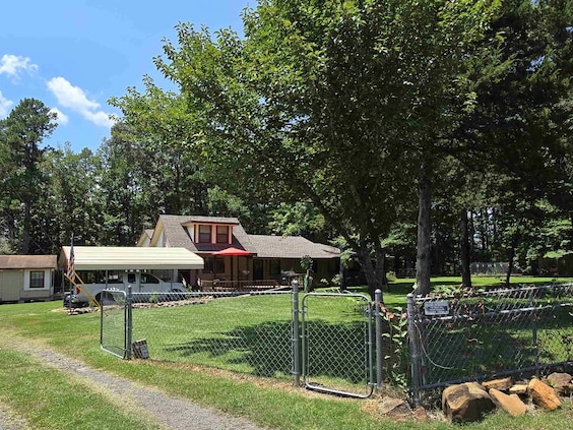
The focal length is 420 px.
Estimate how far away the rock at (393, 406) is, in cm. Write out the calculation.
Edge pixels: (378, 408), (411, 408)
True span ≈ 34.2 cm
Apparent span = 411 − 378 = 33 px
Depth = focal length × true span ÷ apparent span = 420 × 34.2 ÷ 33 = 435.3 cm
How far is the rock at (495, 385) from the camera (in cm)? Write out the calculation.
Edge pixels: (482, 386), (512, 381)
True span ≈ 34.8 cm
Apparent span = √((512 − 482)² + (386 − 381)²) = 30 px
Depth = focal length × true span ÷ apparent span = 420 × 34.8 ÷ 30 = 487.2 cm
